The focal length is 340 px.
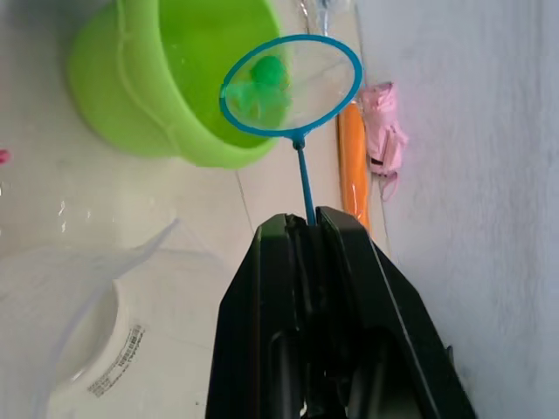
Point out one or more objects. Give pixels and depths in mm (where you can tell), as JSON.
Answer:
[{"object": "green toy fish", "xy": [259, 88], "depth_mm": 180}, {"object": "small blue-rimmed net", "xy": [291, 85]}]

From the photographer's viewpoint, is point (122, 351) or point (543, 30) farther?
point (543, 30)

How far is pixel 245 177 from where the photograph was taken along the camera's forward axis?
346mm

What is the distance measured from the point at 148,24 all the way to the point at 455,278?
722 millimetres

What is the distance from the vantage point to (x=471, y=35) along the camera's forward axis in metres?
0.539

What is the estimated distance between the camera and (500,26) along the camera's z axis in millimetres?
518

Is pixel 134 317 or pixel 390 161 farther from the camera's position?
pixel 390 161

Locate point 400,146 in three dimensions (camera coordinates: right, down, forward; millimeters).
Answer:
(214, -109, 607)

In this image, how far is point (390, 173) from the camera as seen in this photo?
0.644 m

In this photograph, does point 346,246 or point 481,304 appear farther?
point 481,304

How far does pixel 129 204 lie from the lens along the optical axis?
234mm

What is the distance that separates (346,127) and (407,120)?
0.605ft

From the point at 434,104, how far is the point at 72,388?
0.633m

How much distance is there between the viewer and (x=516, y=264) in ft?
2.049

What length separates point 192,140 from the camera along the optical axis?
6.58 inches

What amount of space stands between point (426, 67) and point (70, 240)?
59.8cm

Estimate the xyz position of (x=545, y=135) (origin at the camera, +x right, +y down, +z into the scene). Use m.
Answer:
(0.421, -0.114, 0.536)

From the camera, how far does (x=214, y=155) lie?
0.566 ft
